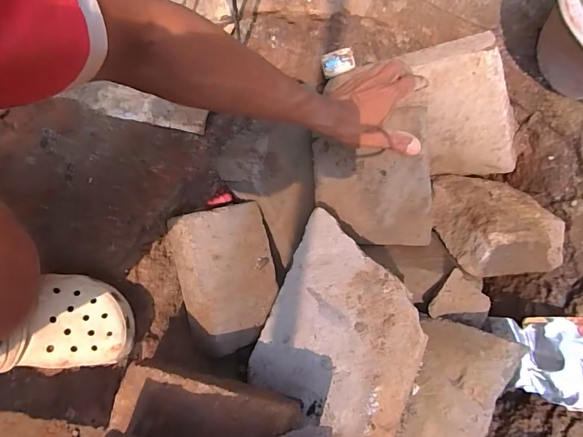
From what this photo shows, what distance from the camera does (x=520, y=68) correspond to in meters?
0.594

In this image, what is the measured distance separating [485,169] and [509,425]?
0.366m

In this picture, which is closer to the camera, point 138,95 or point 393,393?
point 393,393

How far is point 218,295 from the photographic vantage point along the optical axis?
0.520m

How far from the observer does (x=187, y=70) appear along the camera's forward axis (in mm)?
323

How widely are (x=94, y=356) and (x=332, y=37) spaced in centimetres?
57.5

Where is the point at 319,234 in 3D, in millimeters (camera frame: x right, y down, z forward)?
(39, 22, 529)

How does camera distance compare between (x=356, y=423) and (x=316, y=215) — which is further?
(x=316, y=215)

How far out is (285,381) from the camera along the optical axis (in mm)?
477

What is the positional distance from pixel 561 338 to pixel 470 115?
326mm

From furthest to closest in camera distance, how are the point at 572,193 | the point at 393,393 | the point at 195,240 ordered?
the point at 572,193, the point at 195,240, the point at 393,393

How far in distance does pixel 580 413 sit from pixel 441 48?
52.0cm

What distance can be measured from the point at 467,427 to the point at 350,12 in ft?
1.973

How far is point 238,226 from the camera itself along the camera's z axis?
1.793ft

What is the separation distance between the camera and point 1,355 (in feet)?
1.375

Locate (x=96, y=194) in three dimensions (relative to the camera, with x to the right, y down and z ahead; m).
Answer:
(-0.279, -0.034, 0.548)

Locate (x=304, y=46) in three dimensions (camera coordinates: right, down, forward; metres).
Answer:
(0.021, -0.284, 0.630)

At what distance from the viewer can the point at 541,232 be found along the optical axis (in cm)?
49.8

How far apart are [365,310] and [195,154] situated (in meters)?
0.328

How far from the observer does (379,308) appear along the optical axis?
1.549ft

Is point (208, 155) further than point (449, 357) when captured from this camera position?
Yes

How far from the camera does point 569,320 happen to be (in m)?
0.507

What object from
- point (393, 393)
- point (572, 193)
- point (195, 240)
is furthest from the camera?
point (572, 193)
